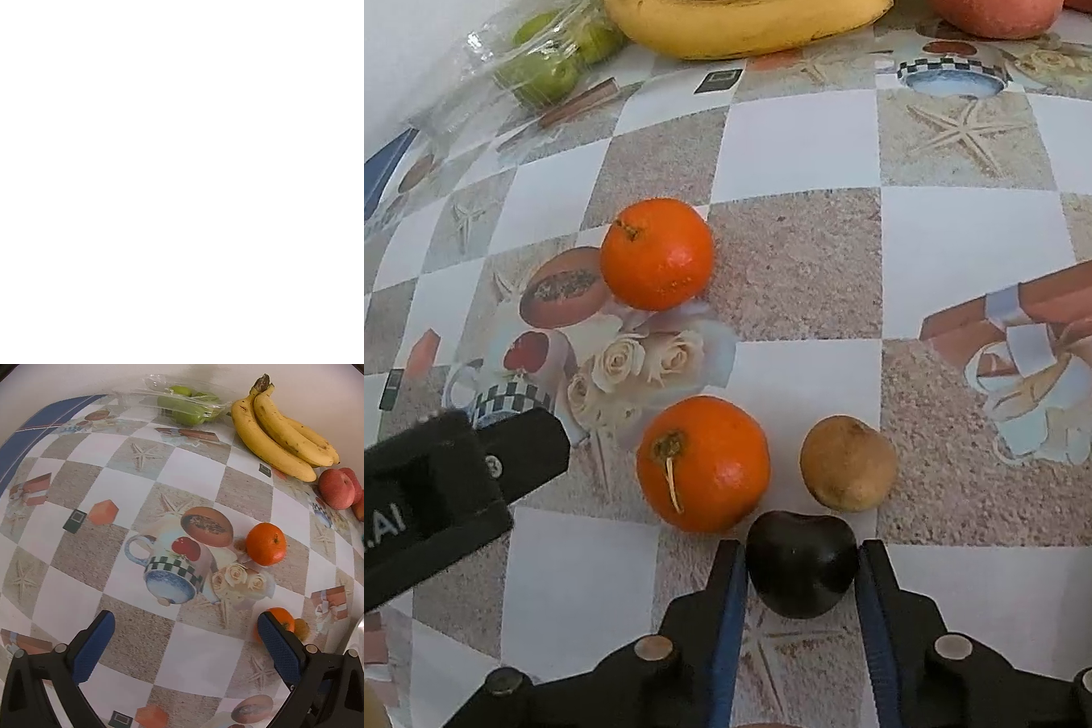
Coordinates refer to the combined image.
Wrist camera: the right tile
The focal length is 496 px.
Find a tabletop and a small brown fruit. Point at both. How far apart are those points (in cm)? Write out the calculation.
Tabletop: at (797, 261), depth ≈ 16.4 cm
Small brown fruit: at (848, 462), depth ≈ 12.2 cm
Gap in the image plane ≈ 6.7 cm
Depth gap = 16.4 − 12.2 = 4.2 cm
Straight-line distance = √(gap in the image plane² + depth gap²) = √(6.7² + 4.2²) = 7.9 cm
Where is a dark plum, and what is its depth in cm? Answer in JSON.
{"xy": [801, 572], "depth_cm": 11.5}
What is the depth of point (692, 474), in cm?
12.0
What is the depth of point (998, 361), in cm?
13.9
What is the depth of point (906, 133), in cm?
16.8
